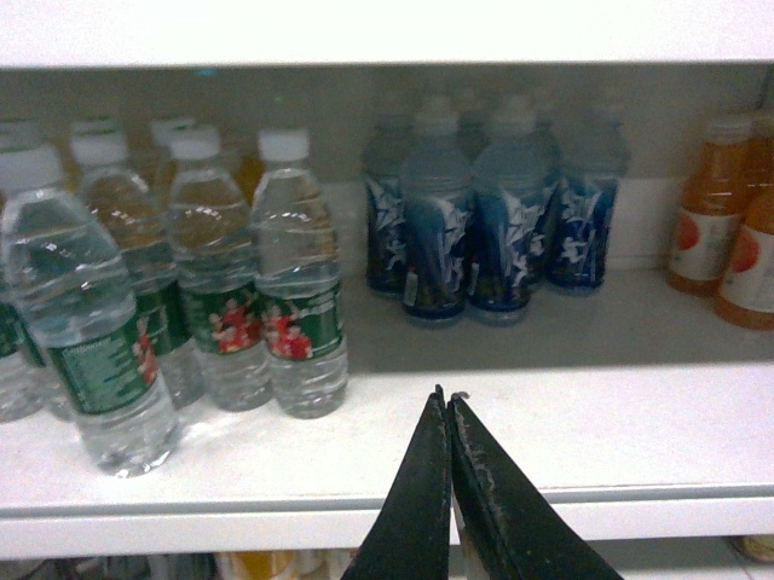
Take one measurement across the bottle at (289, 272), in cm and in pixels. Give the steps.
Actual size ≈ 5.8 cm
Edges: (257, 276), (339, 268)
Size in pixels = √((339 - 257)² + (276 - 268)²) = 82 px
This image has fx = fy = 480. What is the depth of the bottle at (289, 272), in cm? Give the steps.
Depth = focal length × actual size / size in pixels = 480 × 5.8 / 82 = 34.0 cm
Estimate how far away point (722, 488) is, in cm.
33.7
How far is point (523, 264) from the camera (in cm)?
49.1
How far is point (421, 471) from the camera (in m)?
0.08
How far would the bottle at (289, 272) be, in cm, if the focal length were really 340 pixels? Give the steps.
Depth = focal length × actual size / size in pixels = 340 × 5.8 / 82 = 24.0 cm
